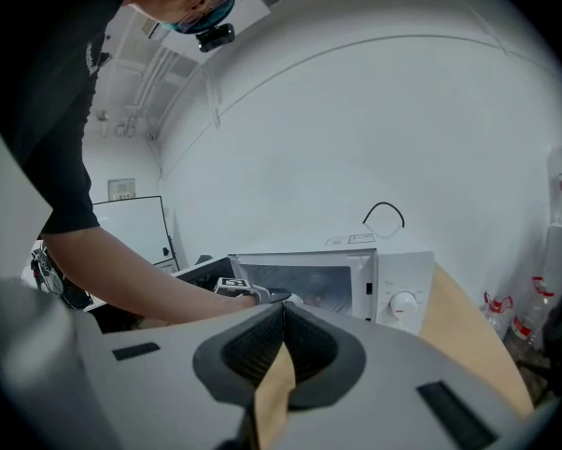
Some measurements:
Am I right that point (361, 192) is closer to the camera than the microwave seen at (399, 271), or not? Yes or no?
No
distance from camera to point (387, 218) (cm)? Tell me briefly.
The estimated depth of point (387, 218) from the camera is 59.1 centimeters.
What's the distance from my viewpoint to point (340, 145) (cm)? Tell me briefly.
Point (340, 145) lies at roughly 64.7 centimeters from the camera.
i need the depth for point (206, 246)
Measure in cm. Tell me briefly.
Looking through the camera, point (206, 246) is about 139.5 centimeters away.
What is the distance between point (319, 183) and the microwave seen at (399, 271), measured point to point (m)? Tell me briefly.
The vector from point (319, 183) to the microwave seen at (399, 271) has a length of 0.656 meters.
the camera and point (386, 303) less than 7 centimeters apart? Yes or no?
No
